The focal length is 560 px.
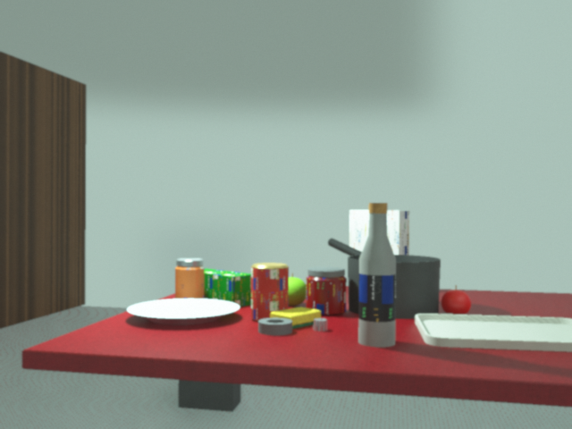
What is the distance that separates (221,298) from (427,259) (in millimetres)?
476

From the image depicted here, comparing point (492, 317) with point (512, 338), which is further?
point (492, 317)

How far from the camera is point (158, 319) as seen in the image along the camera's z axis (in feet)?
3.406

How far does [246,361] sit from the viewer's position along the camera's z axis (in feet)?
2.646

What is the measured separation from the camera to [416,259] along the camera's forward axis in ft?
4.260

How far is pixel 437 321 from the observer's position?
1.097 m

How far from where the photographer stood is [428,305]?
115.2 cm

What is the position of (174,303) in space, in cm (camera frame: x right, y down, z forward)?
(-24.0, 19.2, 120.9)

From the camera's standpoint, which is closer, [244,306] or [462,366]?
[462,366]

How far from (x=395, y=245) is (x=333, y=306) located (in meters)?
0.379

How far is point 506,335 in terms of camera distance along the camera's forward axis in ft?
3.200

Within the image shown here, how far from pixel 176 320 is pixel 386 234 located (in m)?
0.417

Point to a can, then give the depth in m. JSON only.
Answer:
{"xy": [268, 290], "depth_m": 1.077}

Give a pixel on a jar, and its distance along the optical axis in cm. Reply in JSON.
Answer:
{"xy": [189, 278], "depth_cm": 123.6}

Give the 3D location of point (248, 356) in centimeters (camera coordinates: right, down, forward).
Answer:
(-5.5, 21.1, 83.6)

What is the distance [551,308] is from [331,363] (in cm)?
71.1

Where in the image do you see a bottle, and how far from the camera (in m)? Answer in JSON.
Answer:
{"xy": [377, 283], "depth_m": 0.897}

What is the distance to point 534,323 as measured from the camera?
1079 millimetres

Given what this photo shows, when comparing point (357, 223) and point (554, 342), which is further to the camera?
point (357, 223)

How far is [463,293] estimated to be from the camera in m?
1.151
